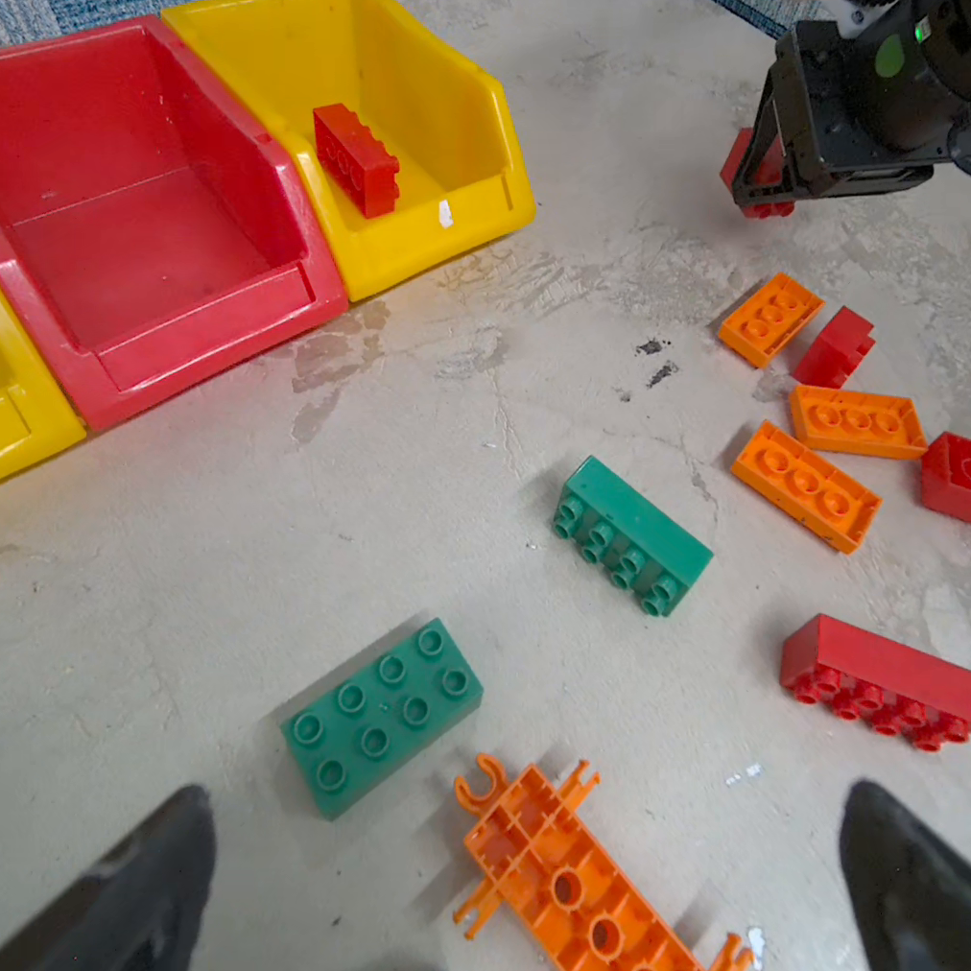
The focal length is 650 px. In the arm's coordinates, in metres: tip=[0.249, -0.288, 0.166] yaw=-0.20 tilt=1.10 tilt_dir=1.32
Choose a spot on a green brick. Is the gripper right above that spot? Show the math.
Green brick: pixel (379, 719)
Going straight down, the gripper lands at: (476, 886)
Gap right in the picture: about -0.035 m
Gap up in the picture: about 0.046 m
Picture right, in the arm's axes = (cos(yaw), sin(yaw)) = (cos(-0.20), sin(-0.20)) = (0.980, -0.199)
Picture up, in the arm's axes = (-sin(yaw), cos(yaw)) = (0.199, 0.980)
Move = gap right * picture right + gap up * picture up = -0.035 * (0.980, -0.199) + 0.046 * (0.199, 0.980) = (-0.025, 0.052) m
New position = tip + move = (0.249, -0.288) + (-0.025, 0.052) = (0.224, -0.236) m
Distance to move = sqrt((-0.025)^2 + 0.052^2) = 0.058 m
Lined up (within 0.02 m)? 0.058 >= 0.02, so no
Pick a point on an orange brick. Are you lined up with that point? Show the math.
Orange brick: pixel (788, 475)
Going straight down, the gripper lands at: (476, 886)
Gap right in the picture: about 0.145 m
Gap up in the picture: about 0.157 m
Picture right, in the arm's axes = (cos(yaw), sin(yaw)) = (cos(-0.20), sin(-0.20)) = (0.980, -0.199)
Picture up, in the arm's axes = (-sin(yaw), cos(yaw)) = (0.199, 0.980)
Move = gap right * picture right + gap up * picture up = 0.145 * (0.980, -0.199) + 0.157 * (0.199, 0.980) = (0.173, 0.125) m
New position = tip + move = (0.249, -0.288) + (0.173, 0.125) = (0.422, -0.163) m
Distance to move = sqrt(0.173^2 + 0.125^2) = 0.213 m
Lined up (within 0.02 m)? 0.213 >= 0.02, so no
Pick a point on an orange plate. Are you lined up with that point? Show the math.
Orange plate: pixel (845, 423)
Going straight down, the gripper lands at: (476, 886)
Gap right in the picture: about 0.185 m
Gap up in the picture: about 0.189 m
Picture right, in the arm's axes = (cos(yaw), sin(yaw)) = (cos(-0.20), sin(-0.20)) = (0.980, -0.199)
Picture up, in the arm's axes = (-sin(yaw), cos(yaw)) = (0.199, 0.980)
Move = gap right * picture right + gap up * picture up = 0.185 * (0.980, -0.199) + 0.189 * (0.199, 0.980) = (0.219, 0.148) m
New position = tip + move = (0.249, -0.288) + (0.219, 0.148) = (0.468, -0.140) m
Distance to move = sqrt(0.219^2 + 0.148^2) = 0.264 m
Lined up (within 0.02 m)? 0.264 >= 0.02, so no
